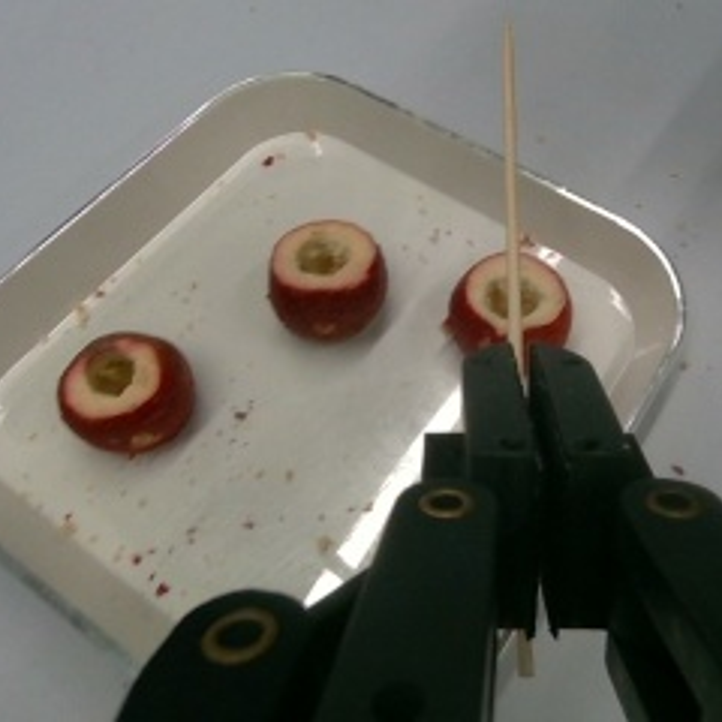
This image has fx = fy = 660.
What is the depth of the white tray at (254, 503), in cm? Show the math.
Real size ≈ 15.2 cm
Opposite edges: (12, 565), (494, 157)
Size in the image = √((494 - 12)² + (565 - 157)²) = 631 px
Distance = focal length × real size / size in the image = 660 × 15.2 / 631 = 15.9 cm
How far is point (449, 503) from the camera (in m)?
0.066
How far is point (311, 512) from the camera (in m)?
0.153
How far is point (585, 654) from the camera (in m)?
0.142
